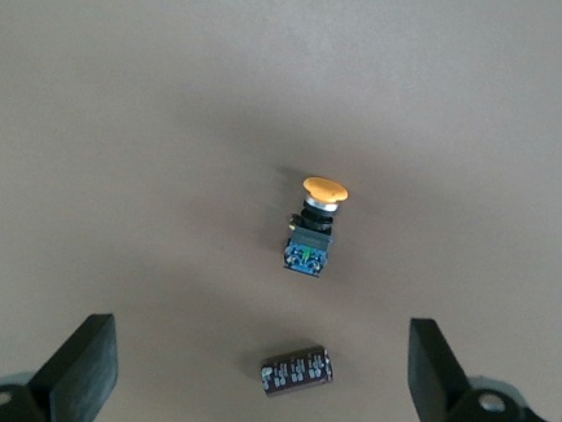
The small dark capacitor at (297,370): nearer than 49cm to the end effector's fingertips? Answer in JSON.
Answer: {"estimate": true}
